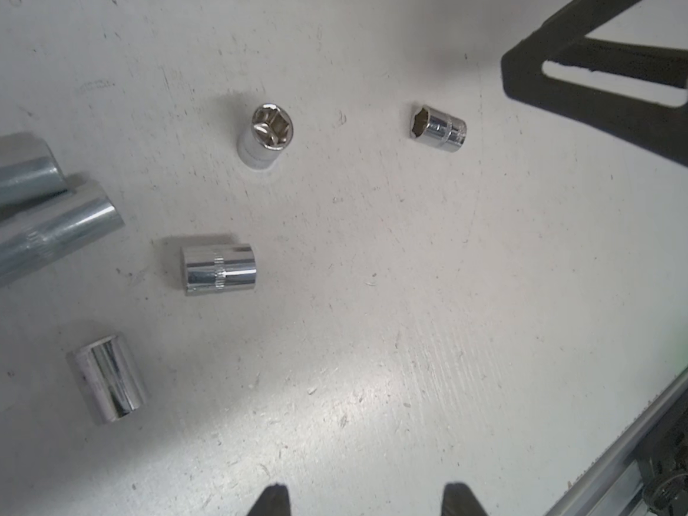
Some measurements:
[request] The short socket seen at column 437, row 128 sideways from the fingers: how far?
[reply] 52 mm to the right
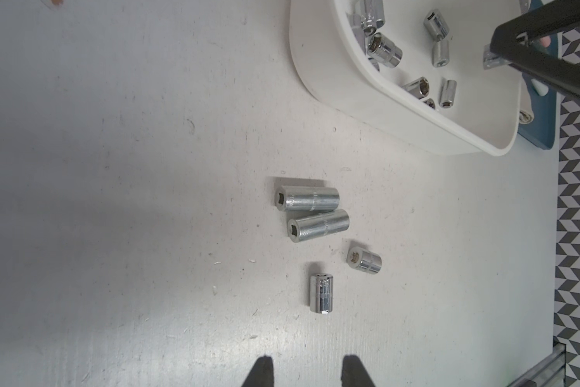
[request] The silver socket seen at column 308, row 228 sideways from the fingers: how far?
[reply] 13 mm to the right
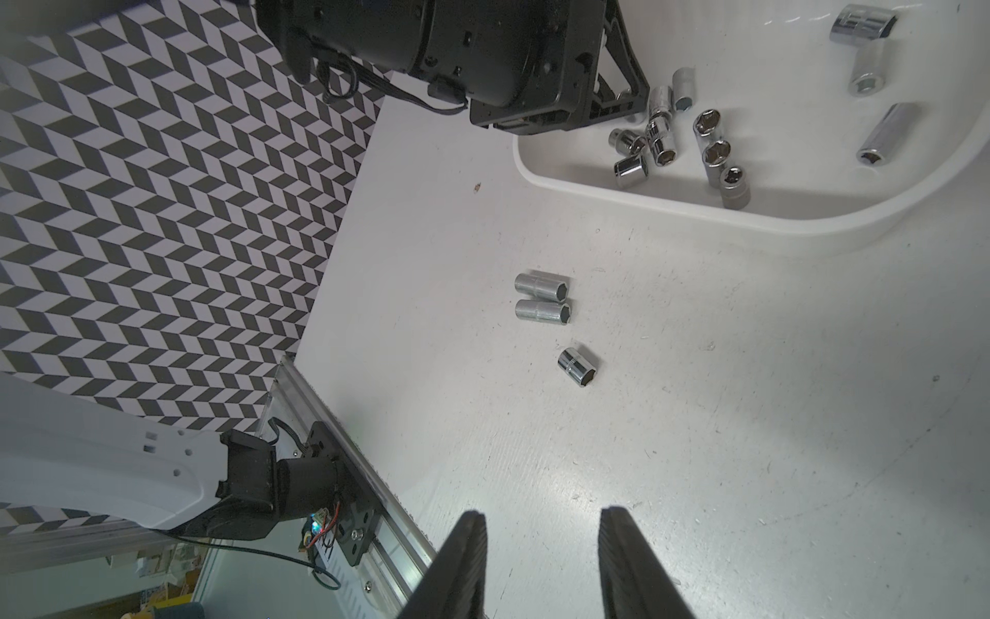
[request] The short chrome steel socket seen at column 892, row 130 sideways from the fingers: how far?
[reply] 183 mm to the right
